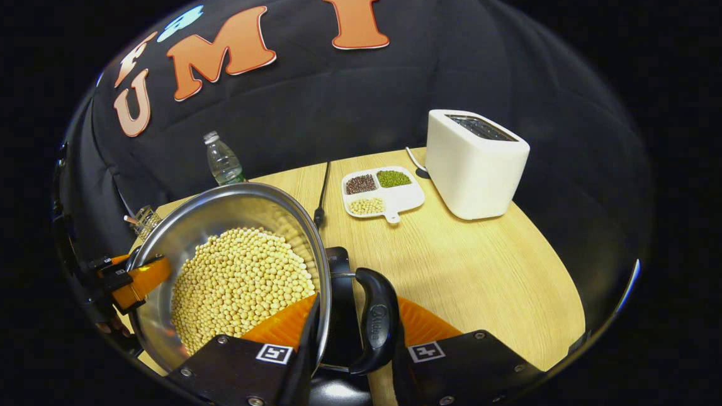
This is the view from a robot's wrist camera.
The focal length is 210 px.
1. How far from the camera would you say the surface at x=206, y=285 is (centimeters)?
Approx. 16.6 cm.
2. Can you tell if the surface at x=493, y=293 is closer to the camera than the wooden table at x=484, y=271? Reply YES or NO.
YES.
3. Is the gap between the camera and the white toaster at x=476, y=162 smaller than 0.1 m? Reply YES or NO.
NO.
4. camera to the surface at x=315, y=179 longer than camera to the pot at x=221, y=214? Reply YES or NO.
YES.
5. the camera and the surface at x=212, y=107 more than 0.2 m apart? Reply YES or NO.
YES.
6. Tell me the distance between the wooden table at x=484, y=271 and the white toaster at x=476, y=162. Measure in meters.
Approx. 0.173 m.
